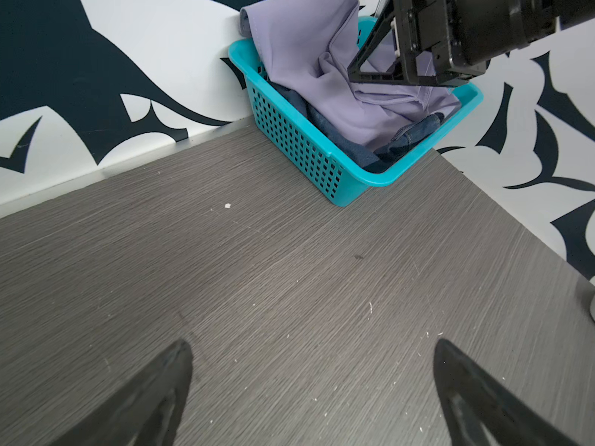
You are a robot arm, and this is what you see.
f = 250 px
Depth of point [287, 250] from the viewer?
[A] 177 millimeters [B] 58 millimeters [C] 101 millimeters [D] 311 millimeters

[D] 311 millimeters

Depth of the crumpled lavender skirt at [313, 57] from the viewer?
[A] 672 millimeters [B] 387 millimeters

[B] 387 millimeters

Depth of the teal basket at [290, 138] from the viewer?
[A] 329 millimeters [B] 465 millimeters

[A] 329 millimeters

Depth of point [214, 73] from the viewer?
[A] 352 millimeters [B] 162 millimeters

[A] 352 millimeters

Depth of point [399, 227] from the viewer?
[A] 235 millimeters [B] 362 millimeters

[B] 362 millimeters

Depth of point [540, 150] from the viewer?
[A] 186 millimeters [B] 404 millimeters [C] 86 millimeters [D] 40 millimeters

[B] 404 millimeters

